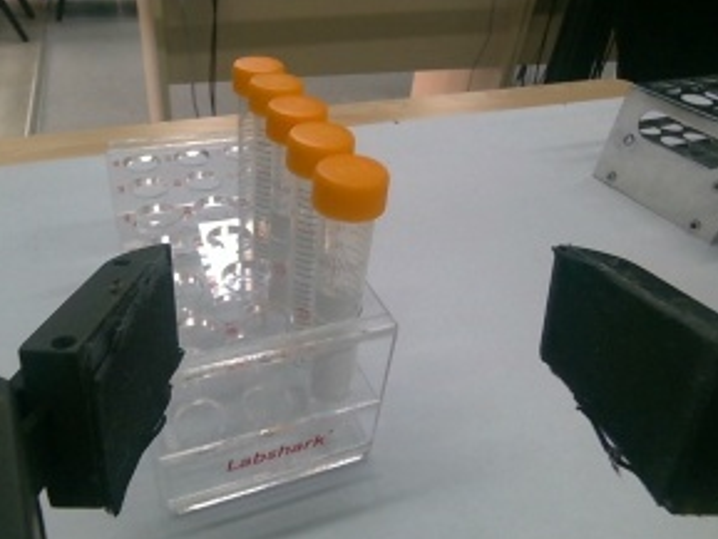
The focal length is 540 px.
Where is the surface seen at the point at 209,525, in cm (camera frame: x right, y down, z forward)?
(-5.3, 9.0, 18.5)

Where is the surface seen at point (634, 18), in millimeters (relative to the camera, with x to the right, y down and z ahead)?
(686, -629, 1420)

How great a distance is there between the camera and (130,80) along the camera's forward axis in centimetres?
243.3

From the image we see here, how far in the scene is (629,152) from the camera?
0.415 m

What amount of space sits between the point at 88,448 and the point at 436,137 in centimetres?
44.6

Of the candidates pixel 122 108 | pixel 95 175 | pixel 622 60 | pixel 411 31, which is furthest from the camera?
pixel 122 108

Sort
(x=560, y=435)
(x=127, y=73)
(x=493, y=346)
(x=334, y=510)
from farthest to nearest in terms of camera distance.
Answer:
1. (x=127, y=73)
2. (x=493, y=346)
3. (x=560, y=435)
4. (x=334, y=510)

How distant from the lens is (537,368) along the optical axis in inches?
10.57

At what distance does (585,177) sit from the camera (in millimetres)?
445

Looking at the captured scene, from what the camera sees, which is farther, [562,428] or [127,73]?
[127,73]

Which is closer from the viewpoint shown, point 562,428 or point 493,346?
point 562,428

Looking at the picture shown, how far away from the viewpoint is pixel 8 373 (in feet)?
0.739

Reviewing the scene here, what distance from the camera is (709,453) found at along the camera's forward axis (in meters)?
0.074

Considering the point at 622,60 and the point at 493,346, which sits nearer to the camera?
the point at 493,346

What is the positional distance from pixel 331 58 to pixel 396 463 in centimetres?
158.3

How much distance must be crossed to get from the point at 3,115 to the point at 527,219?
2.296 metres

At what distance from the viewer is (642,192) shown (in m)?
0.414

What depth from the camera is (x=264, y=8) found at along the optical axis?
1.469 meters

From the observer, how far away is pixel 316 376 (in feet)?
0.599

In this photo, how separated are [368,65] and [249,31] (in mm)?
390

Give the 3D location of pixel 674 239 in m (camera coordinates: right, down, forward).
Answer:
(0.210, -0.020, 0.383)

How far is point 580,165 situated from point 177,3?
128.3cm

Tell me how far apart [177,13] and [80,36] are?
202.6 centimetres
